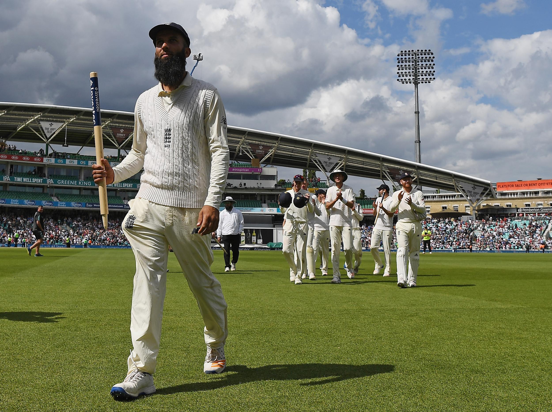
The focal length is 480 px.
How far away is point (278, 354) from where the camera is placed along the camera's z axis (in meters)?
3.97

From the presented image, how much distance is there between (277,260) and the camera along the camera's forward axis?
74.6 feet

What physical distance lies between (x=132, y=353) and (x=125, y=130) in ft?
179

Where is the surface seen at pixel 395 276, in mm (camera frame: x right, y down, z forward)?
(3174, 1864, 12758)

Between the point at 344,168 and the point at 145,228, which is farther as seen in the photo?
the point at 344,168

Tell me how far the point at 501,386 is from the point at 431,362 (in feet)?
2.13

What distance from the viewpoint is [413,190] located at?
998 cm

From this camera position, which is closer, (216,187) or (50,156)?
(216,187)

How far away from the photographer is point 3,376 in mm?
3229

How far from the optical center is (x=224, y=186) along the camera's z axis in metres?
3.22

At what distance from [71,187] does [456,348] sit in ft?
206

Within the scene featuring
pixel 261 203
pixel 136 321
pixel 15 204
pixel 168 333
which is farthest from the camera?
pixel 261 203

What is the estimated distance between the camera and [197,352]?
4.05 m

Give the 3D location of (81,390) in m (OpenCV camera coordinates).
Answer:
(-1.20, 1.14, 2.96)

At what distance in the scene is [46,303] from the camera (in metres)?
6.81

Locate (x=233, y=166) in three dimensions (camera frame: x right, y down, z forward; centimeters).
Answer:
(-561, -521, 6412)

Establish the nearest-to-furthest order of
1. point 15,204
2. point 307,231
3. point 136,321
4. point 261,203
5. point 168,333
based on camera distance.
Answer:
point 136,321 < point 168,333 < point 307,231 < point 15,204 < point 261,203

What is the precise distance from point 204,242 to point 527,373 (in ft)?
8.06

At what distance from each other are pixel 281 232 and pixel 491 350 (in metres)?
57.9

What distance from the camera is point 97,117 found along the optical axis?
3666mm

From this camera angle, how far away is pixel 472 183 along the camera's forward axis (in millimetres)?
61562

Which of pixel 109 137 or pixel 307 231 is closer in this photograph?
pixel 307 231

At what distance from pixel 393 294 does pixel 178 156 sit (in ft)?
19.0
